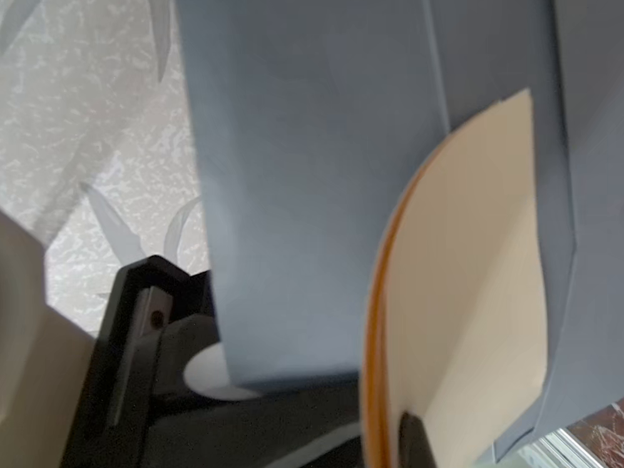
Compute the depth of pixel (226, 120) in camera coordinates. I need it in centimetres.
6.6 cm
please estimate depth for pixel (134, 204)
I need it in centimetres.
61.3 cm
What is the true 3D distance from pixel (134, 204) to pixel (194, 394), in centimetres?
54.1 cm
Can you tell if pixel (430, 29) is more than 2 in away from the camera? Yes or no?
Yes
